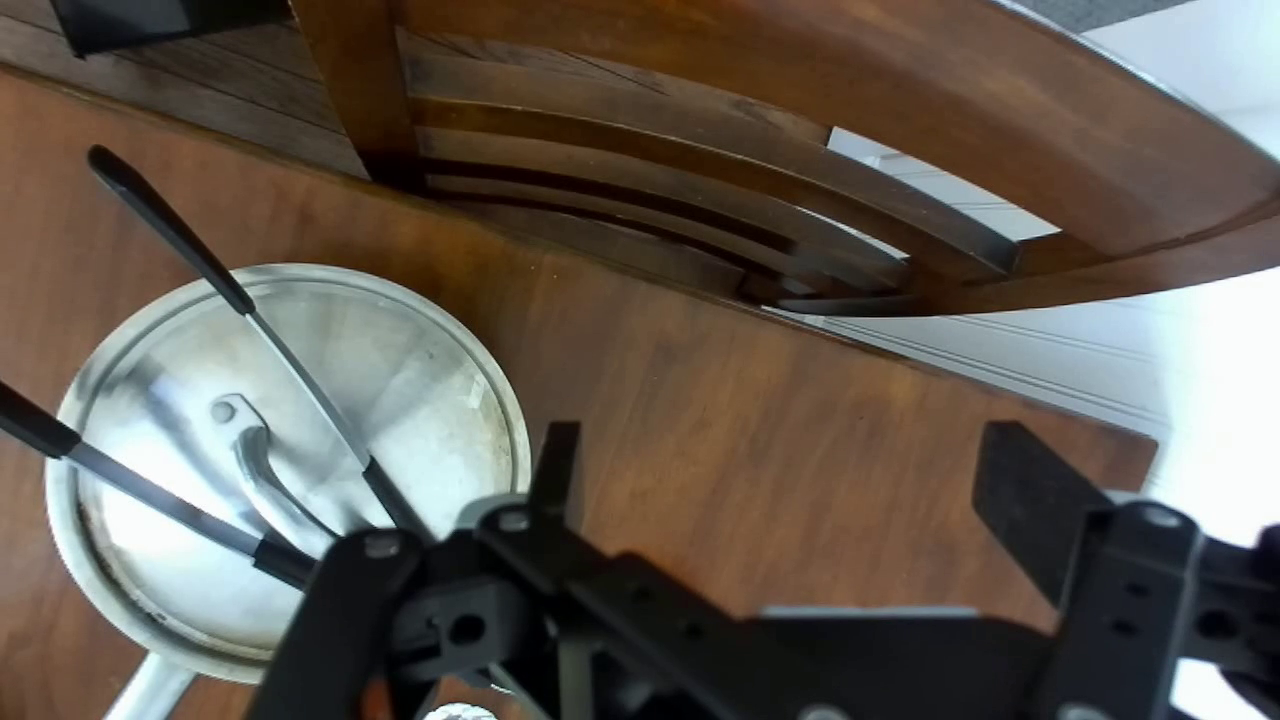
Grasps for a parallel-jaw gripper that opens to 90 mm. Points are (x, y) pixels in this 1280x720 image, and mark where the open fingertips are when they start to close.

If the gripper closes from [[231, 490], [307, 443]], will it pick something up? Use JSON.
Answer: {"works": true}

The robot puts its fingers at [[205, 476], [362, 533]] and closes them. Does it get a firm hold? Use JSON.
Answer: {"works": true}

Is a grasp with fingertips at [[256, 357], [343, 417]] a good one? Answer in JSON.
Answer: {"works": false, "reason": "finger_hits_object"}

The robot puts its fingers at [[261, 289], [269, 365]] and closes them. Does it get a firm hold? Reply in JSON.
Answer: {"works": false, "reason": "finger_hits_object"}

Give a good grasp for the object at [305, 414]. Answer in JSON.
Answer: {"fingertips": [[257, 366], [313, 331]]}

